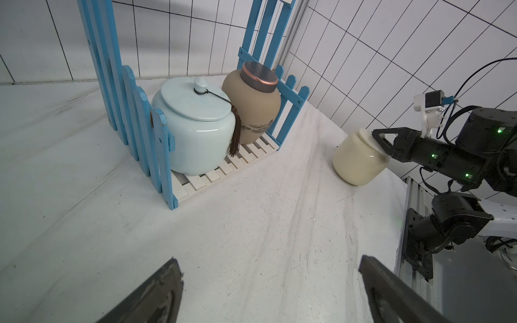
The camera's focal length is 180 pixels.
the brown jar distance from fingertips: 11 inches
